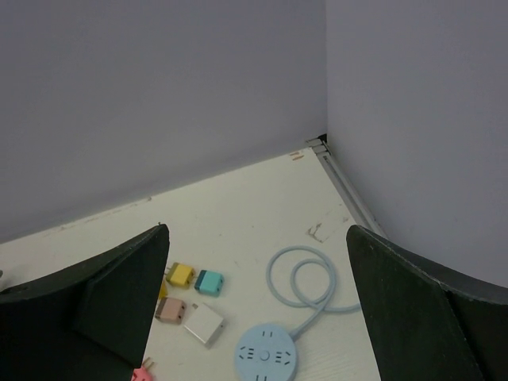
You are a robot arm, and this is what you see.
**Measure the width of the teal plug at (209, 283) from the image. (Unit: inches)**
2 inches

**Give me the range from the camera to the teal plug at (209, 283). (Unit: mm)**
594 millimeters

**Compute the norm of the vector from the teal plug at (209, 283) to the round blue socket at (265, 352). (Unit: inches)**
6 inches

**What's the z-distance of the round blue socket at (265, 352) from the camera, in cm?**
51 centimeters

